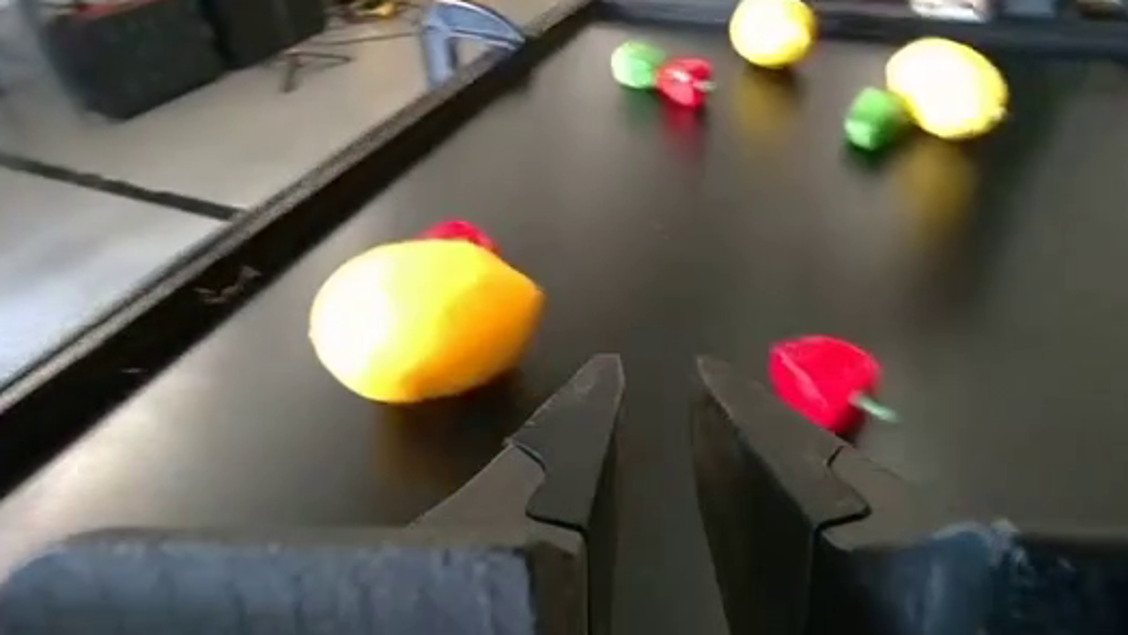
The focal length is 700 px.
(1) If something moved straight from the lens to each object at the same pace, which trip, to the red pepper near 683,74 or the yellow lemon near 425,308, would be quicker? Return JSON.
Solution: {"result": "the yellow lemon"}
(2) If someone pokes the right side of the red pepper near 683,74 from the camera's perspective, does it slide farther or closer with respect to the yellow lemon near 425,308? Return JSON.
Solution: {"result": "closer"}
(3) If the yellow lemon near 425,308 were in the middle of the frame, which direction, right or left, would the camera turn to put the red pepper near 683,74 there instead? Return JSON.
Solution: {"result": "right"}
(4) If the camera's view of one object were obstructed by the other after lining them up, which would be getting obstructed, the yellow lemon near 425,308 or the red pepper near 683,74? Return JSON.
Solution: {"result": "the red pepper"}
